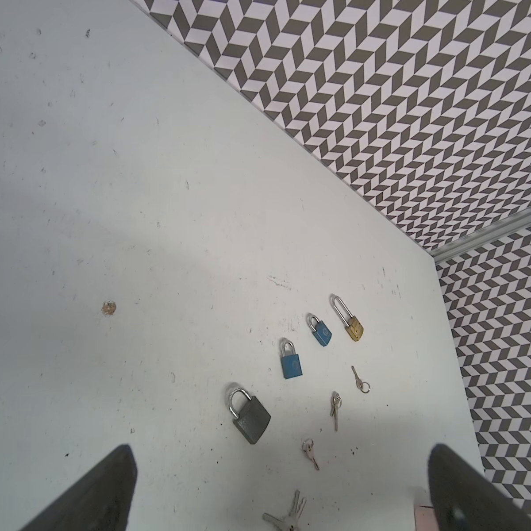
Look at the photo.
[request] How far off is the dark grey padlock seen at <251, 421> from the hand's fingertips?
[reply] 20.7 cm.
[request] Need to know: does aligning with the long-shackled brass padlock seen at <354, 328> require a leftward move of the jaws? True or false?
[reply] False.
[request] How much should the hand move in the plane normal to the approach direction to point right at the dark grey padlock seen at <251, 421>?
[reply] 2.3 cm to the left, then 14.7 cm down.
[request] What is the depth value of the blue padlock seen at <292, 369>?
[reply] 35.0 cm.
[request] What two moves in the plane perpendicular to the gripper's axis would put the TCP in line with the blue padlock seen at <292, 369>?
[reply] 2.1 cm to the right, then 14.6 cm down.
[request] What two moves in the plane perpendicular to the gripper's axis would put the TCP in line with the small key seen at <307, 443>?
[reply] 3.6 cm to the right, then 20.7 cm down.
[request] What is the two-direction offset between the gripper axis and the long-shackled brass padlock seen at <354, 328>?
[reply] 12.3 cm to the right, then 16.4 cm down.
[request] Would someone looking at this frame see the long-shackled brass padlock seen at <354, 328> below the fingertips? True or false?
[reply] False.
